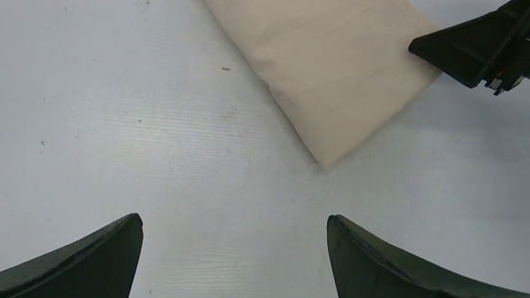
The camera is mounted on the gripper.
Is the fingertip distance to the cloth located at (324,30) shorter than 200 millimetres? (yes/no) No.
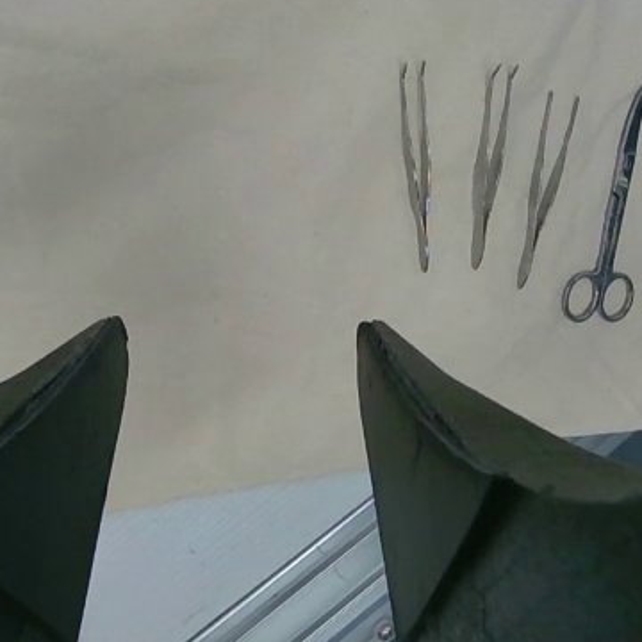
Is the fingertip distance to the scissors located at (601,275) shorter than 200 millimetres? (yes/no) No.
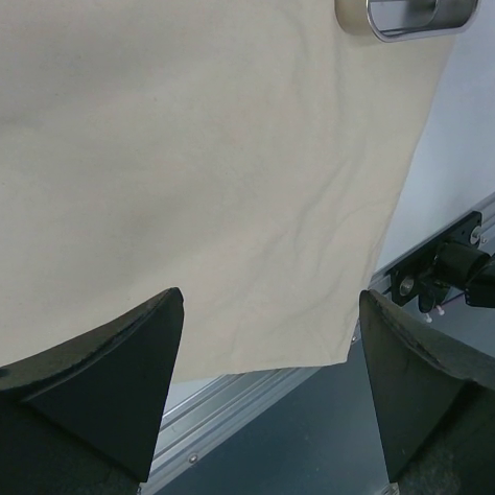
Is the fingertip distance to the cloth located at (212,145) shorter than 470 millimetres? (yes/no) Yes.
